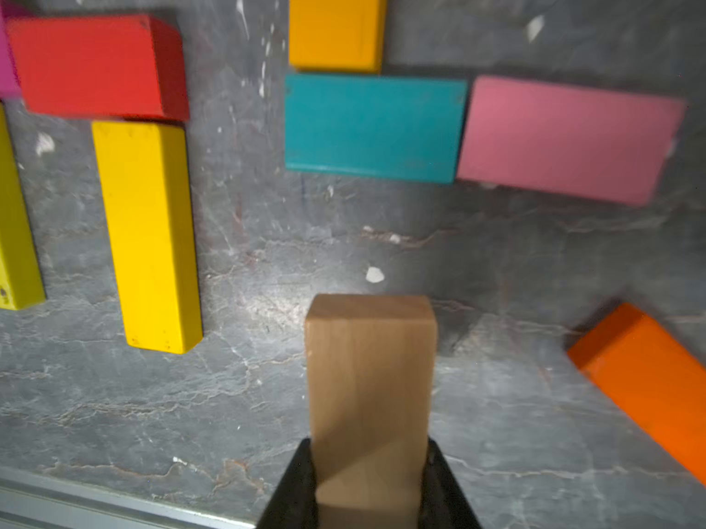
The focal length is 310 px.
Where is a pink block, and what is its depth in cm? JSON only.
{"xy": [575, 141], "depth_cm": 9.7}
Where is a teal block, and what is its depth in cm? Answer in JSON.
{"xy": [379, 127], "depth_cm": 10.4}
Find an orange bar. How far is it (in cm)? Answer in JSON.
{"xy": [627, 355], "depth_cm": 11.3}
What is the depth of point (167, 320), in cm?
13.8
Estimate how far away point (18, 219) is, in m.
0.146
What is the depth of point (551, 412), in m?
0.138
